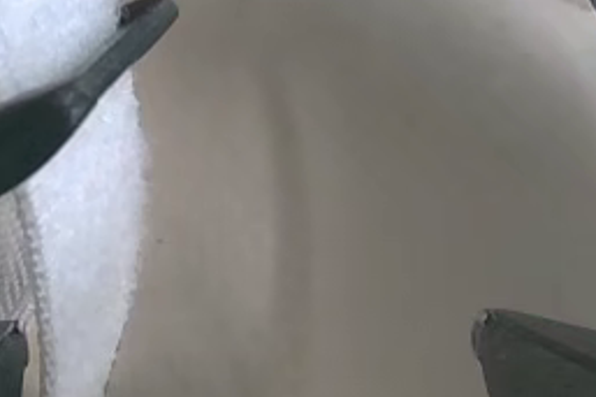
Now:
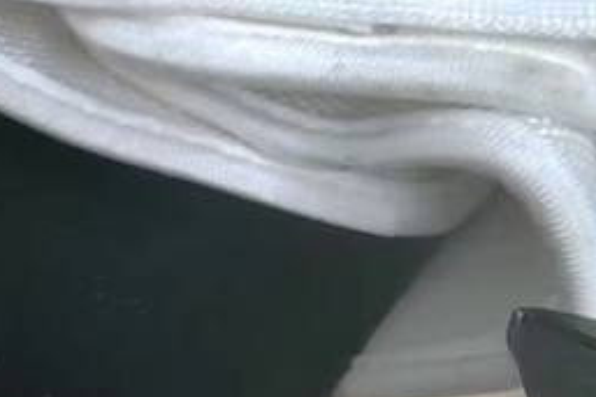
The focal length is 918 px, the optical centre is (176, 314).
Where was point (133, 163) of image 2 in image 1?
out of view
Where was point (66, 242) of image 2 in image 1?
out of view
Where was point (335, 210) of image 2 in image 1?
out of view
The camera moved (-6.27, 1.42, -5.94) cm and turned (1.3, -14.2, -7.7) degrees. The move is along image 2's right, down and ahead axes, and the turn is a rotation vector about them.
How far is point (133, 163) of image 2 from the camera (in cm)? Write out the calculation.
Match in image 1: out of view, so can't triangulate
Depth ≈ 12.2 cm
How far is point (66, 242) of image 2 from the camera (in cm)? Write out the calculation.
Match in image 1: out of view, so can't triangulate
Depth ≈ 11.5 cm
